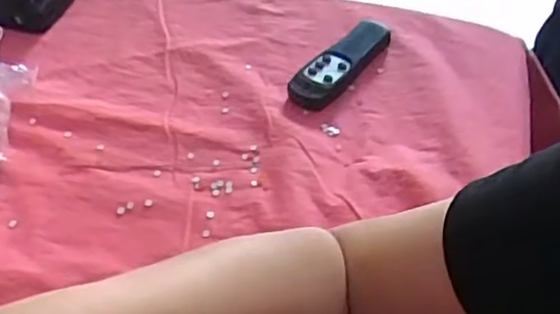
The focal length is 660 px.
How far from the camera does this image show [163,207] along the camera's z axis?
18.34 inches

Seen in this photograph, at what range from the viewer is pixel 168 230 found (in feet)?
1.487

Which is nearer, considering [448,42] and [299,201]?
[299,201]

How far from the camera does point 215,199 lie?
472 millimetres

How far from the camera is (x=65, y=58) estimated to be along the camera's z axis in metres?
0.595

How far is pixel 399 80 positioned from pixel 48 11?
0.332 metres

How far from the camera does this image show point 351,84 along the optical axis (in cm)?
55.2

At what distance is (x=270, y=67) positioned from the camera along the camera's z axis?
1.892ft

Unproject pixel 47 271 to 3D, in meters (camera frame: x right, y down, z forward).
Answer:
(-0.151, 0.074, 0.433)

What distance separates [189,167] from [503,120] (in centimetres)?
24.4

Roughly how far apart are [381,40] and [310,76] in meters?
0.084

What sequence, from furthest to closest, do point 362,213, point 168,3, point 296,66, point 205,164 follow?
point 168,3 → point 296,66 → point 205,164 → point 362,213

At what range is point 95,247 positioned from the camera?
17.53 inches

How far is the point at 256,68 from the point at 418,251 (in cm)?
30.3

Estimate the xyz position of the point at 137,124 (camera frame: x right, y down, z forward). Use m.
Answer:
(-0.112, -0.026, 0.521)

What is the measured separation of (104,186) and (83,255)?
0.060 m

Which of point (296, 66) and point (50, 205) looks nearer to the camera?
point (50, 205)

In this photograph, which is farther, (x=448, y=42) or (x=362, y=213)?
(x=448, y=42)

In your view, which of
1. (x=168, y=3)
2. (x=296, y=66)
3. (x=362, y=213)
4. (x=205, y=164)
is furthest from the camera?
(x=168, y=3)

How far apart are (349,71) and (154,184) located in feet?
0.624

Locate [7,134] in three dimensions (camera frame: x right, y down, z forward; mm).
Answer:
(-208, -18, 508)

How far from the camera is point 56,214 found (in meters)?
0.466

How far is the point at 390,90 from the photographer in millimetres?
553
